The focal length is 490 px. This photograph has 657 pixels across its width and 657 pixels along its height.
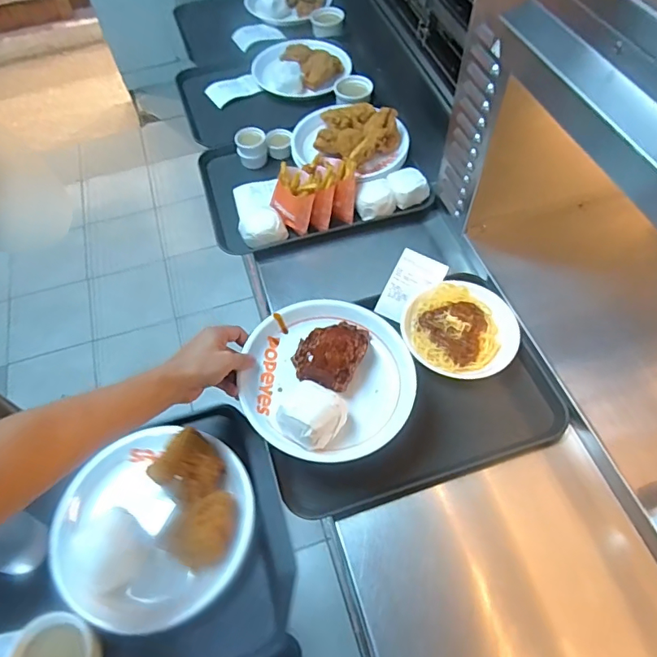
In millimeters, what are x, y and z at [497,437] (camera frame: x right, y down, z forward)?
(236, 152, 686)

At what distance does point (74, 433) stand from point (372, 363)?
36.9cm

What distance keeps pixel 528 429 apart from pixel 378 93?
3.542 ft

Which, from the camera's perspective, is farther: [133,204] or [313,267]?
[133,204]

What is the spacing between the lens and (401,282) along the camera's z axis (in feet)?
2.593

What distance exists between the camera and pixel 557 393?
681mm

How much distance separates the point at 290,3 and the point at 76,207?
1.276 metres

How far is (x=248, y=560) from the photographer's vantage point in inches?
21.74

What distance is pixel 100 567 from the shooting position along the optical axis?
525mm

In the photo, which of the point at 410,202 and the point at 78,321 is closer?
the point at 410,202

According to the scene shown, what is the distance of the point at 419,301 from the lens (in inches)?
30.25

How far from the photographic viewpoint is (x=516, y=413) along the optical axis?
69.5 centimetres

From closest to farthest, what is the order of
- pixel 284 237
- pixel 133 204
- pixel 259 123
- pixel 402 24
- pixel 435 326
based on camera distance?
pixel 435 326 → pixel 284 237 → pixel 259 123 → pixel 402 24 → pixel 133 204

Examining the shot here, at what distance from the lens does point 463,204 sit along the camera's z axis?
79.5 cm

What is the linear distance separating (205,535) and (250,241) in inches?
19.13

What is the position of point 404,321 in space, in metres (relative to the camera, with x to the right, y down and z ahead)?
(0.116, -0.011, 0.751)

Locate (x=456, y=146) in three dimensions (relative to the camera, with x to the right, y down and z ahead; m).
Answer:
(0.199, -0.283, 0.764)

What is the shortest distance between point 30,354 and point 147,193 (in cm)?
78.5

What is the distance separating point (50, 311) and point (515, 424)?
165.6 centimetres

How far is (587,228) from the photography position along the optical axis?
0.864 metres

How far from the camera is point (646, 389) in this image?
661mm

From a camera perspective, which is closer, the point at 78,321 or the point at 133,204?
the point at 78,321

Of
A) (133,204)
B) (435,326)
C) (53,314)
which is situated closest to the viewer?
(435,326)
